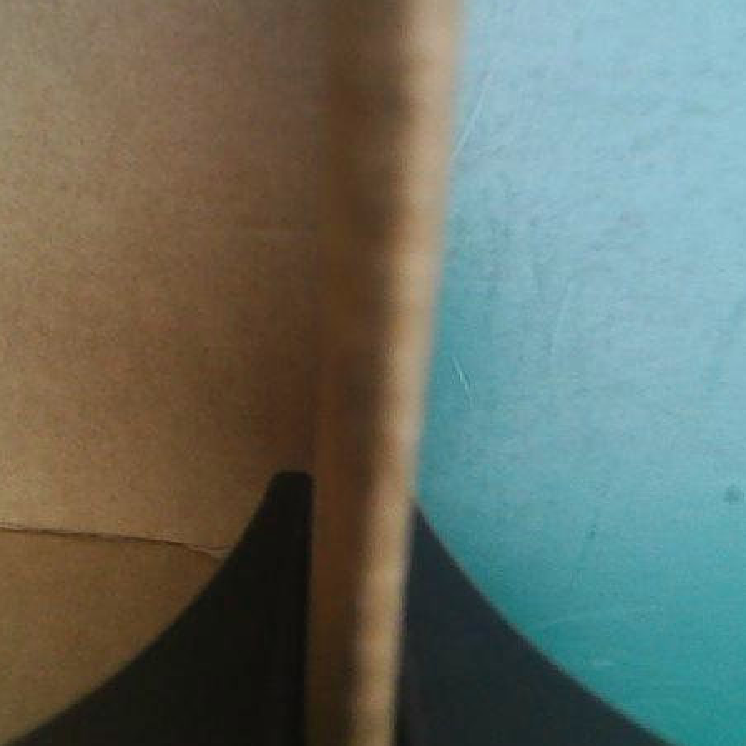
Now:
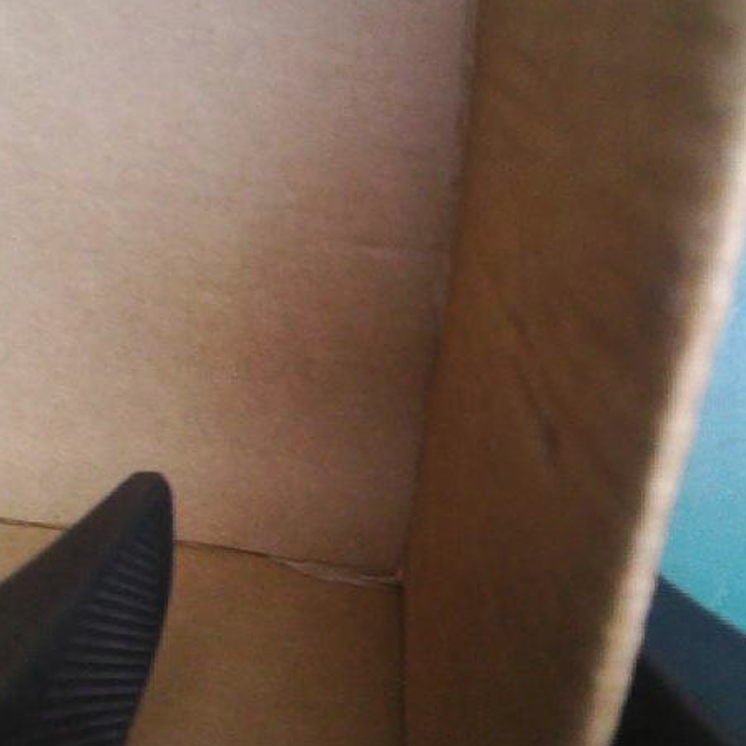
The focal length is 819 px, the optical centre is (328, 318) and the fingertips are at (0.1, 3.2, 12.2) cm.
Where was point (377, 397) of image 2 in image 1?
[281, 385]
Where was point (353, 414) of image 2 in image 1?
[257, 402]
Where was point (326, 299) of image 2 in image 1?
[216, 286]
